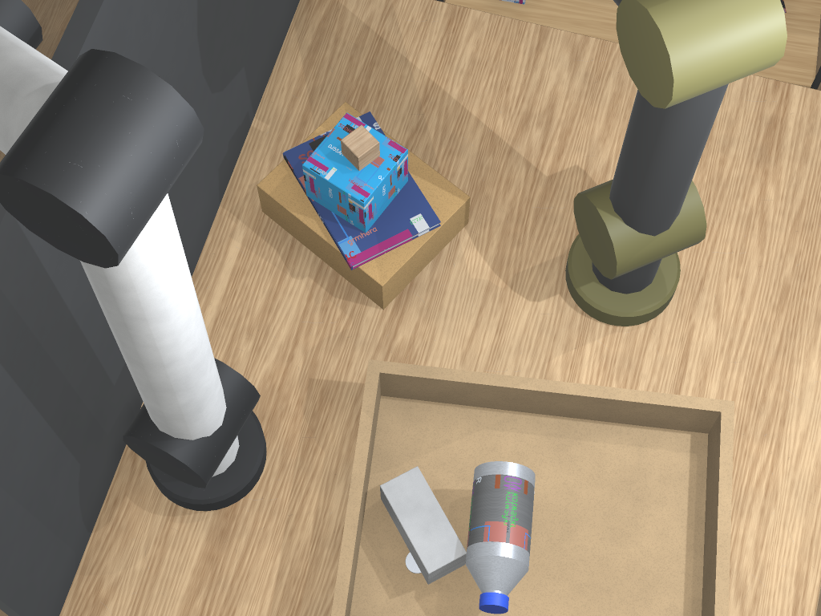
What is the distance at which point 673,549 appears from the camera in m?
1.494

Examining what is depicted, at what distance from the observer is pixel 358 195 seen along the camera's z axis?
1.511m

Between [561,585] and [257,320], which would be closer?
[561,585]

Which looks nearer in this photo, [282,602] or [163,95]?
[163,95]

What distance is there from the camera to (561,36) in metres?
1.775

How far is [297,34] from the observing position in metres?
1.777

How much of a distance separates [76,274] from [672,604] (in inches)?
28.08

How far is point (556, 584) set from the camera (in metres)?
1.479

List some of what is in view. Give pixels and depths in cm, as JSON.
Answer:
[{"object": "box", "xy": [351, 184], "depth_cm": 151.7}, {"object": "bottle", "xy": [499, 531], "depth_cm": 141.1}]

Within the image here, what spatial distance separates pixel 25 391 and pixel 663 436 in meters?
0.713

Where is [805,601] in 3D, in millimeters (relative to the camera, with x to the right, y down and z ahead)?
(424, 314, 1474)

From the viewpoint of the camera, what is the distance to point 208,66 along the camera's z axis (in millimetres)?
1489

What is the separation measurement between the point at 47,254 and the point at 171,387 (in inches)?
6.34

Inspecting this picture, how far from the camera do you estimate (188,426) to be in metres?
1.336

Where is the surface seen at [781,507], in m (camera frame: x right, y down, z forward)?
(0.409, 0.220, 1.517)

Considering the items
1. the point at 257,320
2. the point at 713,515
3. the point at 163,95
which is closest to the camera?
the point at 163,95

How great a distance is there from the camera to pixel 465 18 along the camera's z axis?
1786 mm

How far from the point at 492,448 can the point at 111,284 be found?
2.059 ft
